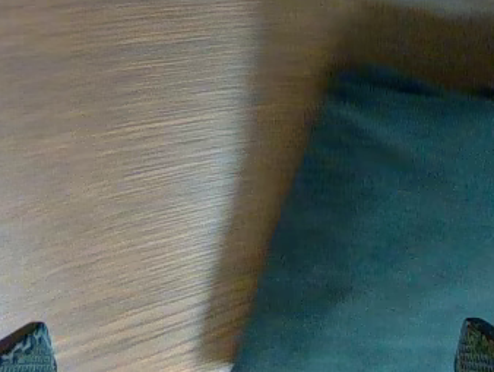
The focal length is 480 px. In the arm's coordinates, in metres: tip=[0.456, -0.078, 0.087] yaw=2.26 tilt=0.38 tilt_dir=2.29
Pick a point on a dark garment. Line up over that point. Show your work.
Dark garment: at (480, 207)
Where the gripper would land: (158, 160)
Gap right in the picture: about 0.159 m
Gap up in the picture: about -0.046 m
Picture right, in the arm's axes = (cos(yaw), sin(yaw)) = (cos(2.26), sin(2.26)) = (-0.636, 0.772)
Picture up, in the arm's axes = (-sin(yaw), cos(yaw)) = (-0.772, -0.636)
Move = gap right * picture right + gap up * picture up = 0.159 * (-0.636, 0.772) + (-0.046) * (-0.772, -0.636) = (-0.066, 0.152) m
New position = tip + move = (0.456, -0.078) + (-0.066, 0.152) = (0.390, 0.074) m
Distance to move = sqrt((-0.066)^2 + 0.152^2) = 0.166 m
Lined up before the move (within 0.02 m)? 0.166 >= 0.02, so no
